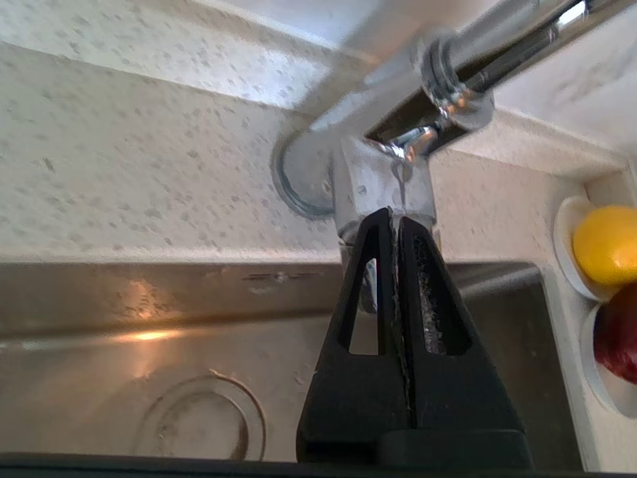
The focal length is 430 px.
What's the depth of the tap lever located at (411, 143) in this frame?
21.0 cm
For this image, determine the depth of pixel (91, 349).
35.6 cm
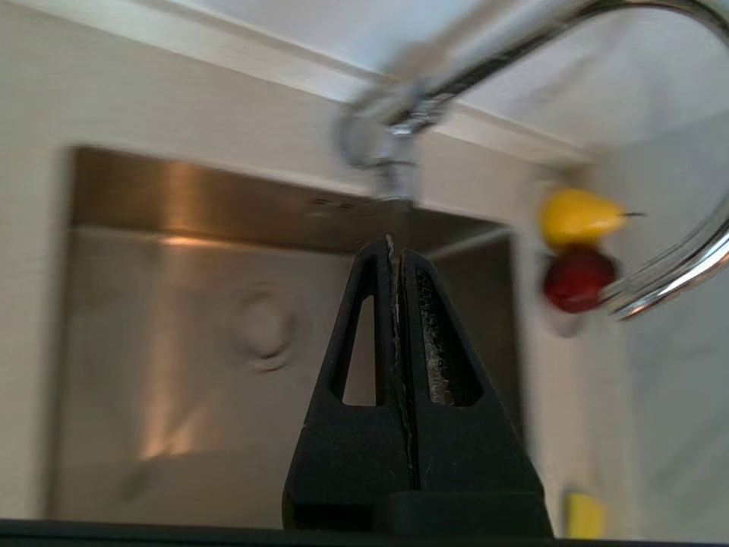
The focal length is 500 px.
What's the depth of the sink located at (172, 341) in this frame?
56.4 cm
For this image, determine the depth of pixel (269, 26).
38.2 cm
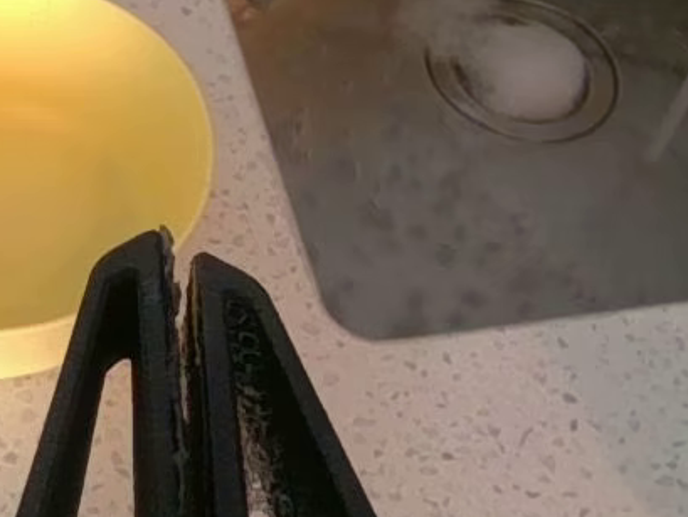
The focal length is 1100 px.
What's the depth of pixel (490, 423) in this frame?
31.6 cm
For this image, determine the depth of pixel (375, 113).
66.7 cm
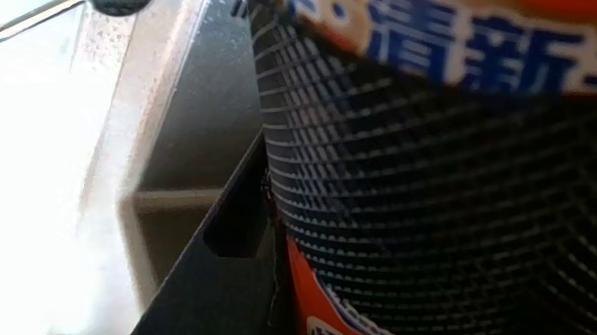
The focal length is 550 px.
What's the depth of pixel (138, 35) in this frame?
53.4 cm
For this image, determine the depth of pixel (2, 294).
76.4 cm
